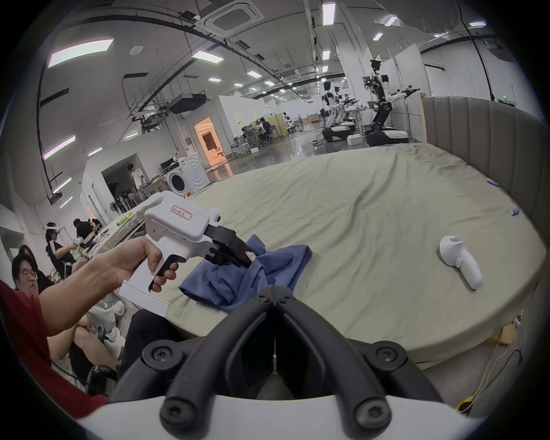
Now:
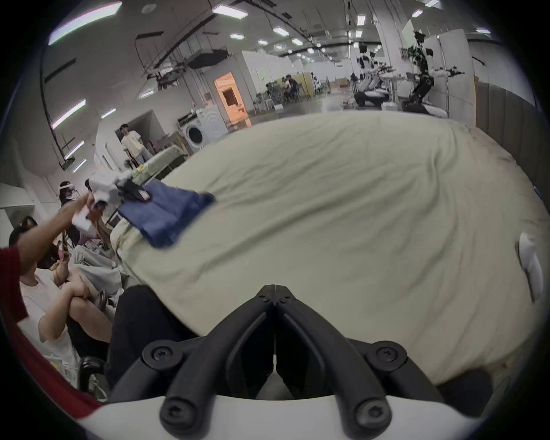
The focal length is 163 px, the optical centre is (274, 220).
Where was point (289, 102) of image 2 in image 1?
[264, 145]
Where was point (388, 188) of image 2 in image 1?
[309, 233]
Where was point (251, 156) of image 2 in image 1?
[224, 213]
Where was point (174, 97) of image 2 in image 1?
[156, 141]
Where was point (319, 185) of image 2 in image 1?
[264, 237]
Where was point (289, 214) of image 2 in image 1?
hidden
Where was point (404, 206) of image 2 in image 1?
[316, 245]
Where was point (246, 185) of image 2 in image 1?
hidden
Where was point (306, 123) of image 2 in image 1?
[269, 177]
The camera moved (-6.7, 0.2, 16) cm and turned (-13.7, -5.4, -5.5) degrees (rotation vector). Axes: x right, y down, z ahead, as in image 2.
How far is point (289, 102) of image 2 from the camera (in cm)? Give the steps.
In image 1: (264, 145)
Lens distortion: too large to triangulate
Depth ≈ 553.4 cm
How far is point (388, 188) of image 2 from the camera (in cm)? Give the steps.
In image 1: (309, 233)
Lens distortion: too large to triangulate
Depth ≈ 22.9 cm
